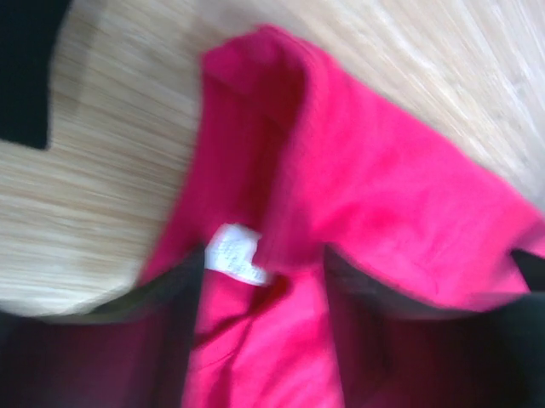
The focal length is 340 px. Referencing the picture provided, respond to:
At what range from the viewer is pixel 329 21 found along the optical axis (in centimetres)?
13.9

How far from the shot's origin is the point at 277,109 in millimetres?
136

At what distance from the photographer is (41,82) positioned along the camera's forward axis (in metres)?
0.08

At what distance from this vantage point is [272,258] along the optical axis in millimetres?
168

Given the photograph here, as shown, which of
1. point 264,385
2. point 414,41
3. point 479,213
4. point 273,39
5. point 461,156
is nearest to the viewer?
point 273,39

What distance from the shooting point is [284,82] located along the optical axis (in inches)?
5.15

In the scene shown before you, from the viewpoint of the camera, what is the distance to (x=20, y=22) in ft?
0.25

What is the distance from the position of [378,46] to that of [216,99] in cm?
8.5

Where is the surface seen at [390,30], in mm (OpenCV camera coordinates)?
(55, -83, 156)

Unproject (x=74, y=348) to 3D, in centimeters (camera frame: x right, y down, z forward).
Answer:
(-2.9, 2.1, 4.8)

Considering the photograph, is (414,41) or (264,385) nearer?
(414,41)

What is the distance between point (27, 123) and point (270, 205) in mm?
95

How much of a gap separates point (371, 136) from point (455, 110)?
0.252ft

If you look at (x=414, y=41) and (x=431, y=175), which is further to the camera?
(x=431, y=175)

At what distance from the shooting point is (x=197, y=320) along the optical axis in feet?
0.44

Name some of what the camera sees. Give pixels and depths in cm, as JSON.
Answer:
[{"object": "white neck label", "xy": [237, 253], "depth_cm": 15.9}]

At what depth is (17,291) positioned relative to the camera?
0.12 metres

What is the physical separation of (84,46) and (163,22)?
0.03 m
